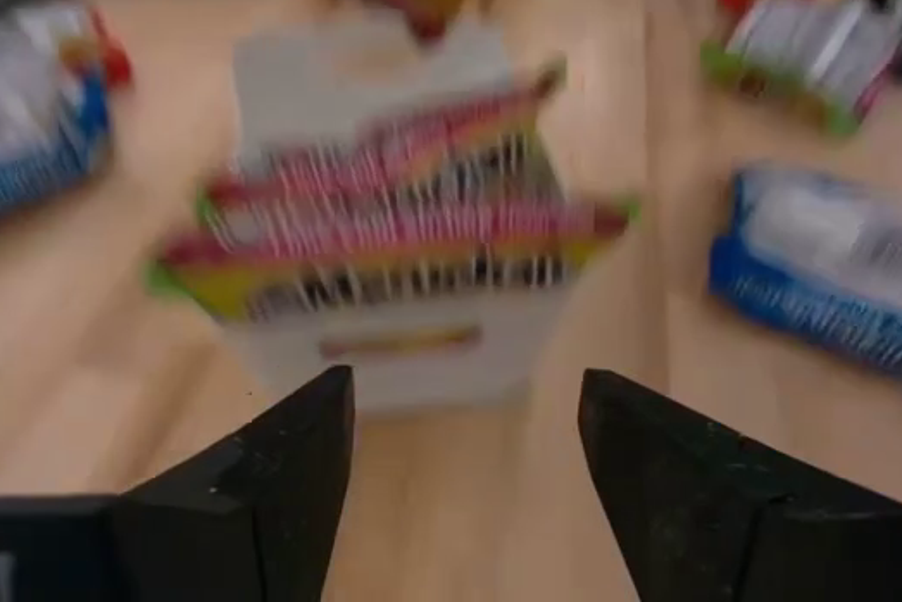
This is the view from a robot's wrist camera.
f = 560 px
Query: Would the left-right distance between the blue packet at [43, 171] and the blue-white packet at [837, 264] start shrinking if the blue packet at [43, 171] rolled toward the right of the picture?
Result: Yes
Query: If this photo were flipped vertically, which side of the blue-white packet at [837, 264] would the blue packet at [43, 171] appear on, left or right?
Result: Left
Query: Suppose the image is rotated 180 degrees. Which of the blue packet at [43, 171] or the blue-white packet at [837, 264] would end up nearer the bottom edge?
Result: The blue packet
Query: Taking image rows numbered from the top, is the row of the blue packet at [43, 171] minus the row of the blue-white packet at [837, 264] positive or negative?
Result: Negative
